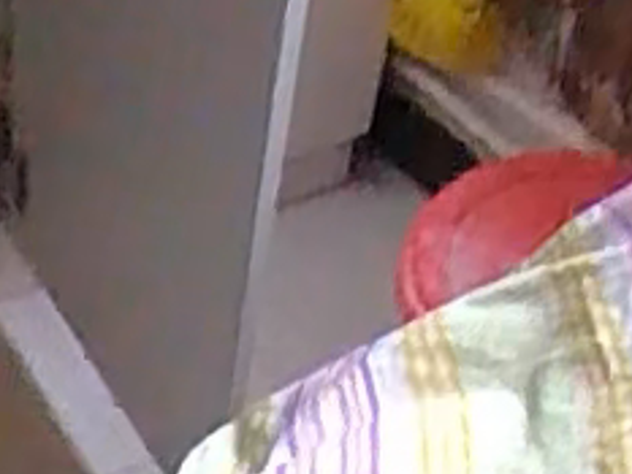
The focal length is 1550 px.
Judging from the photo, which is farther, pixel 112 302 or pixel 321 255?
pixel 321 255

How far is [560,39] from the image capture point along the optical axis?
1528mm

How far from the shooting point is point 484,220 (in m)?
1.230

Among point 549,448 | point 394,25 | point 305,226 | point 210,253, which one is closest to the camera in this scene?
point 549,448

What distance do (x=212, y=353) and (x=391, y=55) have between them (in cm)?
36.3

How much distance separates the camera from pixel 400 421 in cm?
69.6

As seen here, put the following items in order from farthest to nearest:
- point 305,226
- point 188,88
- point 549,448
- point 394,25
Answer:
point 305,226 > point 394,25 > point 188,88 > point 549,448

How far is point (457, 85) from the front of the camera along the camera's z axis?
1608 mm

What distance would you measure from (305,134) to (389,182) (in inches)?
4.37

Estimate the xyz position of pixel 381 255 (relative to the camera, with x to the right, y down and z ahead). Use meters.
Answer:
(0.075, 0.022, 1.774)

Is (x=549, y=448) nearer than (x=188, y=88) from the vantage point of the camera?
Yes

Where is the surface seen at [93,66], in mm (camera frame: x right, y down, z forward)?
(-186, -143, 1298)

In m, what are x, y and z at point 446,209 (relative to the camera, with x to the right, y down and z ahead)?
(0.104, -0.022, 1.240)

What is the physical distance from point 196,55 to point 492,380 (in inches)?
24.48

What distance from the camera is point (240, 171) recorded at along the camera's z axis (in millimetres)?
1369

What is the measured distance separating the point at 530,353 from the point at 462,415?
0.042m

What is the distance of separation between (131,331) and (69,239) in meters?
0.116

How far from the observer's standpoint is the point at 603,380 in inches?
26.06

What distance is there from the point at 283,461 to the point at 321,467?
0.016 m

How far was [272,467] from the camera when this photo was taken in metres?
0.659

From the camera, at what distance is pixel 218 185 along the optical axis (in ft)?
4.560

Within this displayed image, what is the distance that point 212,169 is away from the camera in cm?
137.2

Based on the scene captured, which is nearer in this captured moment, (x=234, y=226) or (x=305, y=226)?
(x=234, y=226)
